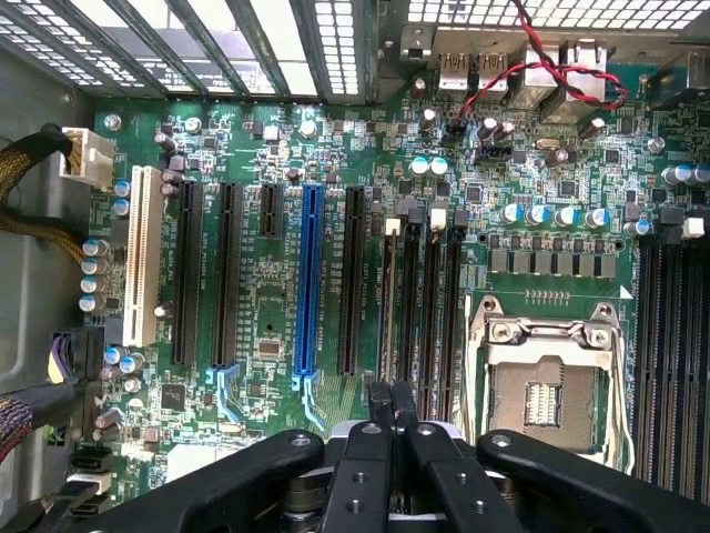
What's the length of the vector from point <592, 214> to the CPU socket located at <544, 390>?
Answer: 8.6 cm
Let me check the distance from point <575, 374> to point <108, 118>.
Answer: 26.3 cm
So how far away from us is the CPU socket located at <544, 390> in this picture?
Answer: 20.9 cm
How far is point <256, 342> from me, looking through this camera?
Answer: 21.7 cm
How far into the scene is point <282, 248>, counting from the camera?
Answer: 21.7 cm
How far does point <575, 374> lie from the point of view of this shot?
Answer: 20.8 cm
Estimate the true distance between point <134, 259> and point <242, 264>.
Answer: 4.9 cm
